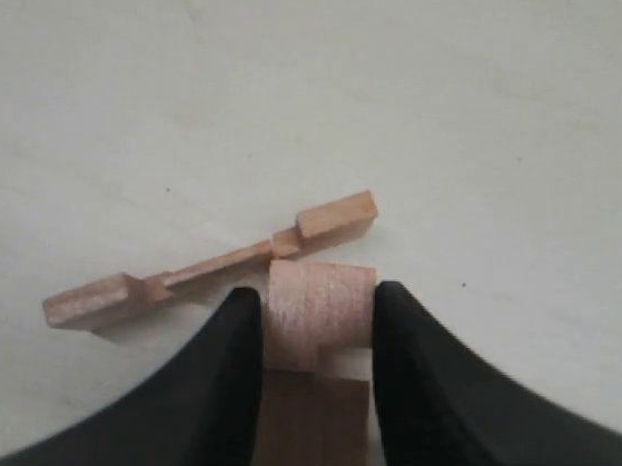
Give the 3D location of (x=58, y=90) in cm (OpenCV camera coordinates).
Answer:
(-7.3, -4.1, 15.7)

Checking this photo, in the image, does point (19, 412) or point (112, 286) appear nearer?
point (112, 286)

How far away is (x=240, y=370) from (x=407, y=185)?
83 millimetres

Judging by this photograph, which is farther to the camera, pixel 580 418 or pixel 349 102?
pixel 349 102

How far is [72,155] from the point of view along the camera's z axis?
15.2 cm

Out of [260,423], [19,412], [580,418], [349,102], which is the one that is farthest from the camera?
[349,102]

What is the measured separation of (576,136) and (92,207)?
139 mm

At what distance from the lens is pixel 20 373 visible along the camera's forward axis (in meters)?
0.139

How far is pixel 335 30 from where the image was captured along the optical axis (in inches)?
6.53

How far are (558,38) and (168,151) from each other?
123 mm

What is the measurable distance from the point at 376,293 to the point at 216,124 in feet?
0.241

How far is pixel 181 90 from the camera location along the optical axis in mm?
159

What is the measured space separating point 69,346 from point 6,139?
6.1cm

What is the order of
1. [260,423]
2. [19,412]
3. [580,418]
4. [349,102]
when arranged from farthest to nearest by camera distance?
1. [349,102]
2. [19,412]
3. [260,423]
4. [580,418]

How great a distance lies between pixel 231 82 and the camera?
6.30 inches

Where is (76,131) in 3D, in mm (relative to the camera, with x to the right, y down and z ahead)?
(-67, -29, 154)

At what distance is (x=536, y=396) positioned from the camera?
7.5 centimetres

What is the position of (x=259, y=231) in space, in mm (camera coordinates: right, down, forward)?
(-14, 0, 150)

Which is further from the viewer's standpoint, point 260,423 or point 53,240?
point 53,240

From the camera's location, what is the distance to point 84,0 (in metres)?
0.164

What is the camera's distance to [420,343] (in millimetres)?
90

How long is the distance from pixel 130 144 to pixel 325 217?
66 millimetres

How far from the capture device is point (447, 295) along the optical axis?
0.149 meters
